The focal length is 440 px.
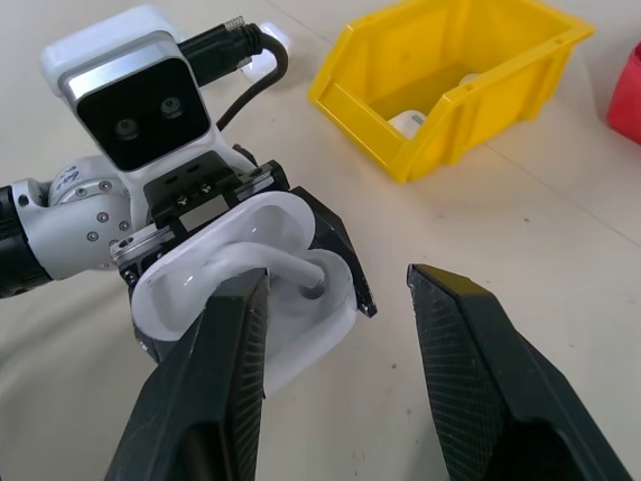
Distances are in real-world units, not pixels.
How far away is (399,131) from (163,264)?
0.25 meters

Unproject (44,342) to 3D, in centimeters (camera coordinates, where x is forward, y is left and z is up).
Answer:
(28.1, 17.9, -6.6)

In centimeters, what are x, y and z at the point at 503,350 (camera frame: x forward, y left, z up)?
(6.5, -2.7, -1.6)

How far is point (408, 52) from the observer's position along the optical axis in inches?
15.44

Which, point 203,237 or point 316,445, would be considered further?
point 316,445

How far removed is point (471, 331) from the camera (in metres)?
0.07

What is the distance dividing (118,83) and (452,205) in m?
0.25

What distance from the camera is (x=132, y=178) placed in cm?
17.5

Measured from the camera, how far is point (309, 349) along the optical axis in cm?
12.1

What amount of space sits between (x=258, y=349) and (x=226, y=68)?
0.14 meters

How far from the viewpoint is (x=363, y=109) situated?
1.113ft

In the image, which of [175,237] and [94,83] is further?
[175,237]

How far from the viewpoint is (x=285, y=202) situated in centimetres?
11.7

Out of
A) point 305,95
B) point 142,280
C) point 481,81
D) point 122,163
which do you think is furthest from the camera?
point 305,95

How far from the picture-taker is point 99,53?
14.4 cm

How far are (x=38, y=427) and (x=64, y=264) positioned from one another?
103 mm

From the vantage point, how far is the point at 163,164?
0.581 ft

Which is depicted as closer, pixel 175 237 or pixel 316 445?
pixel 175 237

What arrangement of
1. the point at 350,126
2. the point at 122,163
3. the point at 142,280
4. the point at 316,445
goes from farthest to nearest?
the point at 350,126 > the point at 316,445 > the point at 122,163 > the point at 142,280

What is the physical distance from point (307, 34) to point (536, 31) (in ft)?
0.75

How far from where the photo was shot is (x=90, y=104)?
142 millimetres

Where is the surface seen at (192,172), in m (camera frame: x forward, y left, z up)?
(0.181, 0.053, 0.028)

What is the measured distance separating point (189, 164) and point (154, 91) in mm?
37
